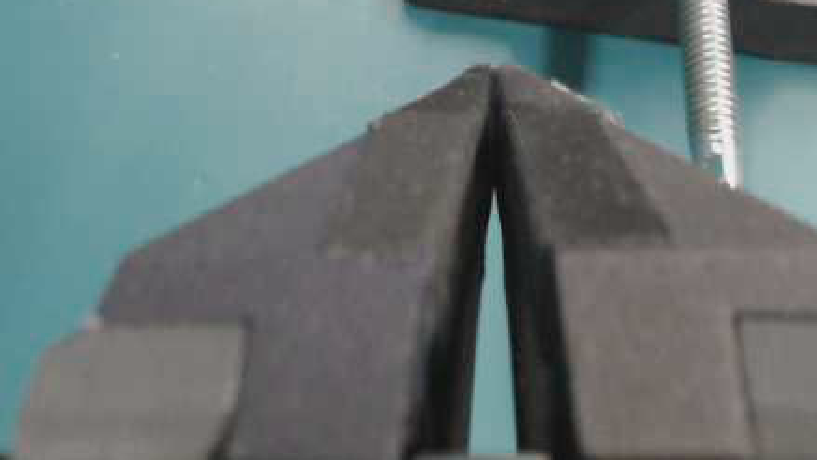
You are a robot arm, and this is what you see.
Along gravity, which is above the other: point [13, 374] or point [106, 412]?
point [106, 412]
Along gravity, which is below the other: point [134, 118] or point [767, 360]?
point [134, 118]
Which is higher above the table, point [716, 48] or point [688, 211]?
point [688, 211]
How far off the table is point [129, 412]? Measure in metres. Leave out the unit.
0.214
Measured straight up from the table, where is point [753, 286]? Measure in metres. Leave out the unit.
0.217
